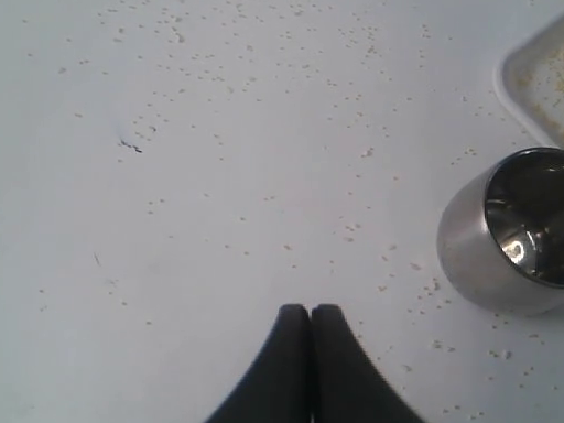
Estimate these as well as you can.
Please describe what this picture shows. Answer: The picture shows a pale surface scattered with small specks, with a shiny metal cup on the right, part of a white tray-like object at the upper right, and dark gripper fingers at the bottom.
The steel cup located at (532,231) — depth? In centimeters, please. Answer: 30.8cm
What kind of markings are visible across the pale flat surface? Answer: Small, scattered brownish specks
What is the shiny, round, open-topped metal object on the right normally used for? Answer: Holding drinks or other liquids
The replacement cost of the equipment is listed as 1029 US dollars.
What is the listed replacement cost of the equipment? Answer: 1029 US dollars
